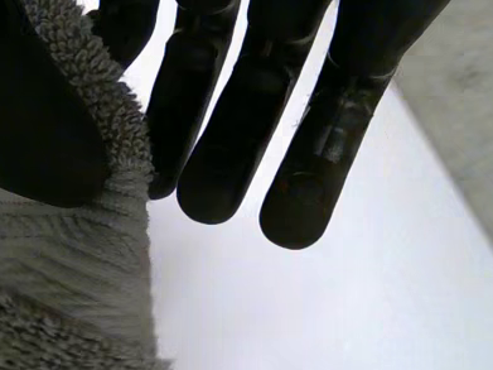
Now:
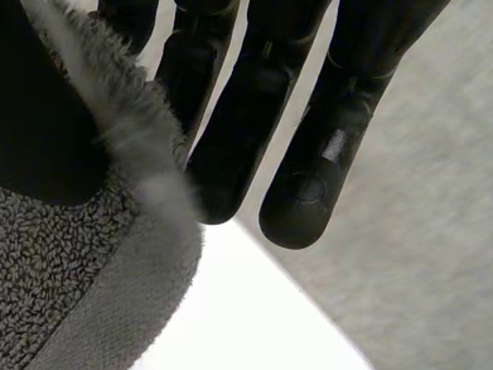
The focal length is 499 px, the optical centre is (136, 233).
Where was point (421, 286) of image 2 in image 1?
out of view
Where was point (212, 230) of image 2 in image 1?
[441, 213]
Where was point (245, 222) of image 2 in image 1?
[477, 212]
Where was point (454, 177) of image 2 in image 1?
out of view
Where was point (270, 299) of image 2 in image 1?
out of view
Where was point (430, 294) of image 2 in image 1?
out of view
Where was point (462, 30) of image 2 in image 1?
out of view
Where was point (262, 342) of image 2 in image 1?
[480, 358]
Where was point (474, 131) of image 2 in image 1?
out of view
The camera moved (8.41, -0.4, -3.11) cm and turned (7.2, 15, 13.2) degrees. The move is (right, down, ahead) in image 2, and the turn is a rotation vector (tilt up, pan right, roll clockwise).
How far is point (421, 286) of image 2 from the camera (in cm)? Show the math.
Match in image 1: out of view, so can't triangulate
Estimated depth ≈ 63.9 cm
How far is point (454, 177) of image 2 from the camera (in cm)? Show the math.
Match in image 1: out of view, so can't triangulate
Estimated depth ≈ 58.2 cm
